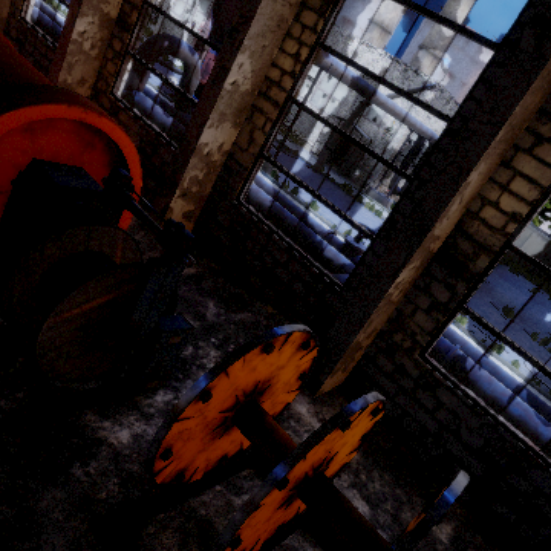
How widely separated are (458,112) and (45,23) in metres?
17.3

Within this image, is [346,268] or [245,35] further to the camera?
[346,268]

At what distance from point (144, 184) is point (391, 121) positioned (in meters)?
25.4

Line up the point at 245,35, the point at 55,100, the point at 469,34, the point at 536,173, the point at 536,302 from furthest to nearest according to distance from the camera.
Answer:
the point at 536,302, the point at 245,35, the point at 469,34, the point at 536,173, the point at 55,100

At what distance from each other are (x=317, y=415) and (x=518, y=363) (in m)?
11.4

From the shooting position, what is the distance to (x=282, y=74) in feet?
28.8

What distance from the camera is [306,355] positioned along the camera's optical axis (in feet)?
15.9

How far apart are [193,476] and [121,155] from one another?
4369mm

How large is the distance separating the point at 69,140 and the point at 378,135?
29351 millimetres

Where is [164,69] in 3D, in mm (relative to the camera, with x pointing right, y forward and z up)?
(-7045, 33203, 13139)

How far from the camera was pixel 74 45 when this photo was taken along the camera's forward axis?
11151 mm

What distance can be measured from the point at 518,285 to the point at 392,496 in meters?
31.3

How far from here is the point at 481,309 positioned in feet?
68.6

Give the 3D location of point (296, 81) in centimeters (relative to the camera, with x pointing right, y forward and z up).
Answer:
(38, 864, 328)

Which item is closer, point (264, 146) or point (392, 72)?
point (264, 146)

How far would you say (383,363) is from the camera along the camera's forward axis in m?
7.65

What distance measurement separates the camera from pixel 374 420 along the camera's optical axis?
175 inches

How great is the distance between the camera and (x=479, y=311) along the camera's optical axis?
20.5 meters

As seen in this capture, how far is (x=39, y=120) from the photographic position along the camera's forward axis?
605cm

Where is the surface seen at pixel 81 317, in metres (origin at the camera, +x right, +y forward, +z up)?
(-1.84, 4.81, -0.42)

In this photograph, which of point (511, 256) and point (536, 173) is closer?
point (536, 173)

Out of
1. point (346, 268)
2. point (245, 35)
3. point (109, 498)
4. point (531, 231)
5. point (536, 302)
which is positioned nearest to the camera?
point (109, 498)

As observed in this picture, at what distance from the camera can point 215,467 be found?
16.6ft
